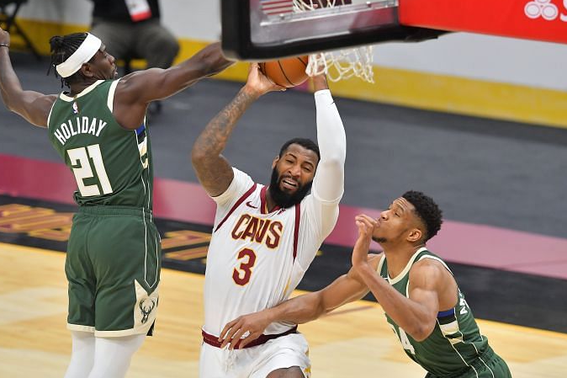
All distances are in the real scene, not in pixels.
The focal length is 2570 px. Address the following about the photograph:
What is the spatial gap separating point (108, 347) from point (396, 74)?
57.7ft

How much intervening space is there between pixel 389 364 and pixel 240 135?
10551 millimetres

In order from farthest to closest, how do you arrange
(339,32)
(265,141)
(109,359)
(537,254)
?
(265,141) > (537,254) > (109,359) > (339,32)

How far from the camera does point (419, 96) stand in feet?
91.9

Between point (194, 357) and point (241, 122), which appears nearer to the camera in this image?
point (194, 357)

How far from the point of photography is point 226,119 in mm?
11204

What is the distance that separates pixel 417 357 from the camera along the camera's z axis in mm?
11130

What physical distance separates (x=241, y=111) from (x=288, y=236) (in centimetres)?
60

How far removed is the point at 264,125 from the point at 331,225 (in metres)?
14.8

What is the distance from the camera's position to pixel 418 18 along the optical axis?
899 centimetres

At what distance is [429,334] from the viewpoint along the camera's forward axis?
10.4m

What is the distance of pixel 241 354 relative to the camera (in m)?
11.2

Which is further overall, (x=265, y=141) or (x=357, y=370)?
(x=265, y=141)

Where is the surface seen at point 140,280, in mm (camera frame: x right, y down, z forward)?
(-608, 391, 10981)

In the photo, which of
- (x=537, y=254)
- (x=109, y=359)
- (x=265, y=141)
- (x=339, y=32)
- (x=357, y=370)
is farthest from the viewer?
(x=265, y=141)

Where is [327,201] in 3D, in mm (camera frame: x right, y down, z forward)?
(191, 55, 11132)

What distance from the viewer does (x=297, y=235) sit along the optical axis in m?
11.3

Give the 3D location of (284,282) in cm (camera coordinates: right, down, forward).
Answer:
(1, 41, 1127)

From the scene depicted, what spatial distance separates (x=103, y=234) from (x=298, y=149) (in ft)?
3.49

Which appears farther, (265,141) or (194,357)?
(265,141)

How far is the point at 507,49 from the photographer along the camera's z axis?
26.6 m

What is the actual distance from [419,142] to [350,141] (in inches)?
27.5

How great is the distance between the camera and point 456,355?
1090 centimetres
